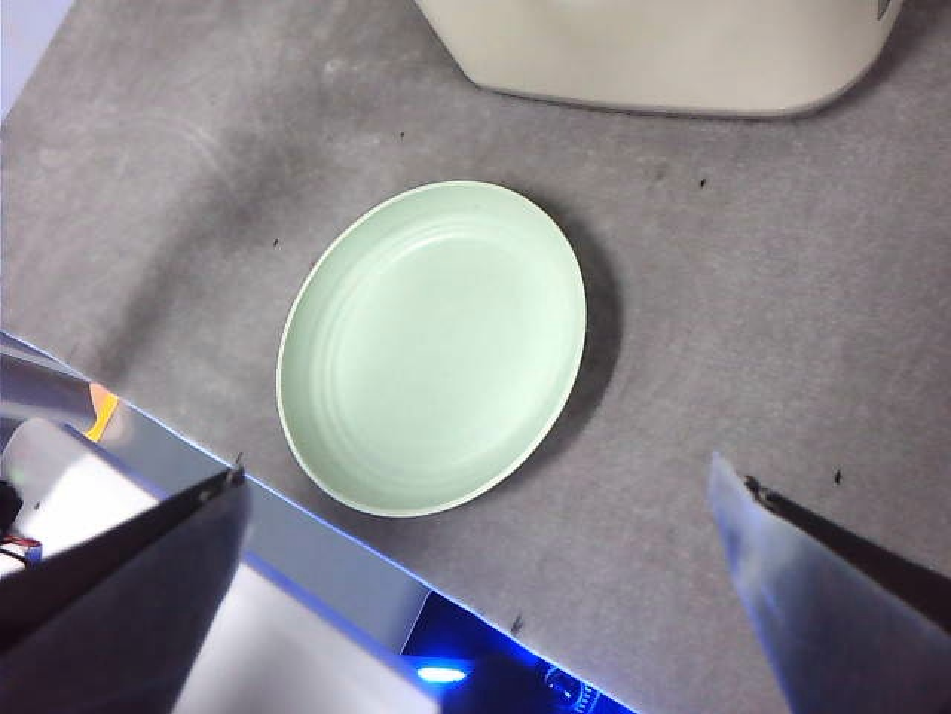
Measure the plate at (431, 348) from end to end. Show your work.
True size ≈ 19.8 cm
Edges: (332, 498), (530, 201)
Size in pixels = √((530 − 332)² + (498 − 201)²) = 357 px
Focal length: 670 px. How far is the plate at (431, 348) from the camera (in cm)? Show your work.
Depth = focal length × true size / size in pixels = 670 × 19.8 / 357 = 37.2 cm
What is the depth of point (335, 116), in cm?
50.8
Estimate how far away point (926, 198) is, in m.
0.312
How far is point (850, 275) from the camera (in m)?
0.315
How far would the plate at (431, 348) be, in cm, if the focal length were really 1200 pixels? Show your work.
Depth = focal length × true size / size in pixels = 1200 × 19.8 / 357 = 66.6 cm
